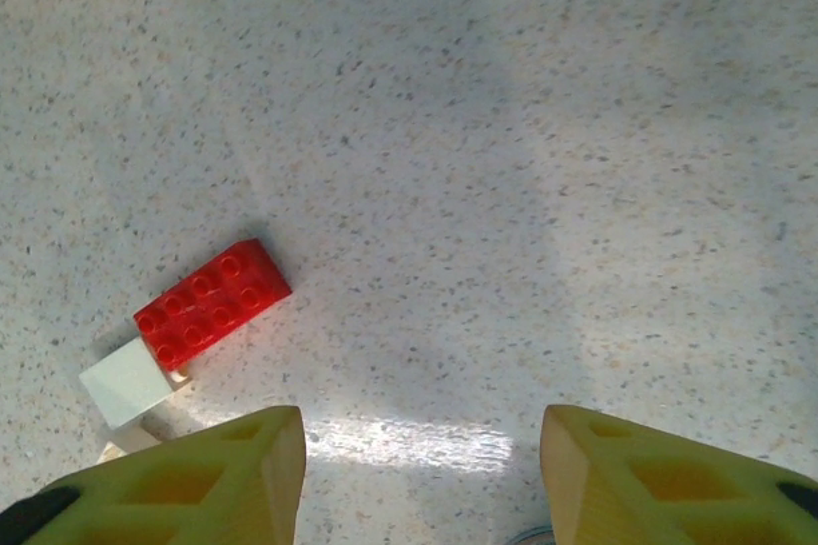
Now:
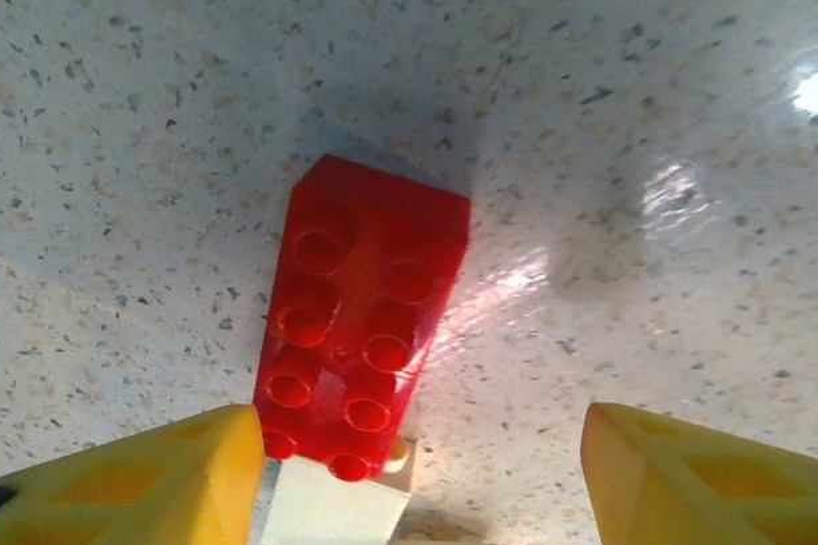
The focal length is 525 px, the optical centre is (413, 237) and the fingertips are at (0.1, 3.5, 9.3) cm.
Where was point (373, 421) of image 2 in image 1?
[193, 341]
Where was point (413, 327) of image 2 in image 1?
[237, 316]
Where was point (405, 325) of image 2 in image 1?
[235, 313]
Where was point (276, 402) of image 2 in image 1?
[163, 308]
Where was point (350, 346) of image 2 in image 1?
[210, 306]
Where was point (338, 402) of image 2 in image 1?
[186, 324]
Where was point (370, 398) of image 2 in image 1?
[199, 330]
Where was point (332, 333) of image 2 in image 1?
[208, 296]
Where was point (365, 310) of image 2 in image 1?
[226, 297]
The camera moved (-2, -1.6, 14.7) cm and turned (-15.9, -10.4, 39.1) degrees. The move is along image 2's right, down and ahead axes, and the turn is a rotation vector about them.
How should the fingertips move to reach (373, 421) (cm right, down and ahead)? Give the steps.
Same point in image 1: (193, 341)
Lens distortion: small
With the camera's turn undone = (193, 341) rotated by (15.9, 10.4, -39.1) degrees = (356, 278)
Shift in y = 278 − 421 = -143 px
Pixels from centre = 278 − 237 = 41 px
Depth = (focal length × move down − pixels from centre × move ahead) / shift = (525 × (-1.6) − 41 × 14.7) / (-143) = (-840 − 602.7) / (-143) = -1442.7 / (-143) = 10.1 cm
Right of the camera = (x − centre x) × depth / focal length = (373 − 413) × 10.1 / 525 = -0.8 cm
Down from the camera = (y − centre y) × depth / focal length = (421 − 237) × 10.1 / 525 = 3.5 cm
Offset = (right, down, depth) − fingertips = (-0.8, 3.5, 10.1) − (0.1, 3.5, 9.3) = (-0.9, 0.0, 0.8) cm
Is that point where the fingertips would close? maybe
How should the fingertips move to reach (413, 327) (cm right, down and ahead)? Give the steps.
Same point in image 1: (237, 316)
Lens distortion: small
With the camera's turn undone = (237, 316) rotated by (15.9, 10.4, -39.1) degrees = (371, 237)
Shift in y = 237 − 327 = -90 px
Pixels from centre = 237 − 237 = 0 px
Depth = (focal length × move down − pixels from centre × move ahead) / shift = (525 × (-1.6) − 0 × 14.7) / (-90) = (-840 − 0) / (-90) = -840 / (-90) = 9.3 cm
Right of the camera = (x − centre x) × depth / focal length = (413 − 413) × 9.3 / 525 = 0.0 cm
Down from the camera = (y − centre y) × depth / focal length = (327 − 237) × 9.3 / 525 = 1.6 cm
Offset = (right, down, depth) − fingertips = (0.0, 1.6, 9.3) − (0.1, 3.5, 9.3) = (-0.1, -1.9, 0.0) cm
Is that point where the fingertips would close? maybe
